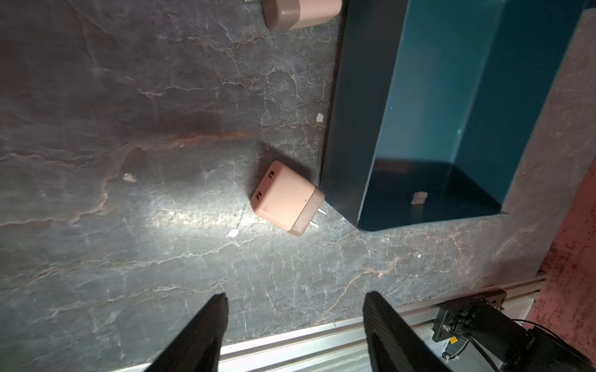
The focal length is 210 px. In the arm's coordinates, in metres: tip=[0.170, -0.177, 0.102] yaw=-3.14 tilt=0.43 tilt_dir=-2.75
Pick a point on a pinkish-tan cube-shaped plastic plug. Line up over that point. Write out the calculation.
Pinkish-tan cube-shaped plastic plug: pixel (286, 199)
Spot straight below the gripper: (252, 215)
Gap right in the image ~ 0.021 m
Gap up in the image ~ 0.020 m
Image right, in the arm's axes = (cos(yaw), sin(yaw)) = (cos(-3.14), sin(-3.14)) = (-1.000, -0.002)
Image up, in the arm's axes = (-sin(yaw), cos(yaw)) = (0.002, -1.000)
Move = gap right * image right + gap up * image up = 0.021 * (-1.000, -0.002) + 0.020 * (0.002, -1.000) = (-0.021, -0.020) m
Target = tip + move = (0.170, -0.177) + (-0.021, -0.020) = (0.149, -0.197) m
Length of the move = sqrt((-0.021)**2 + (-0.020)**2) = 0.029 m
Already lined up (within 0.02 m)? 0.029 >= 0.02, so no
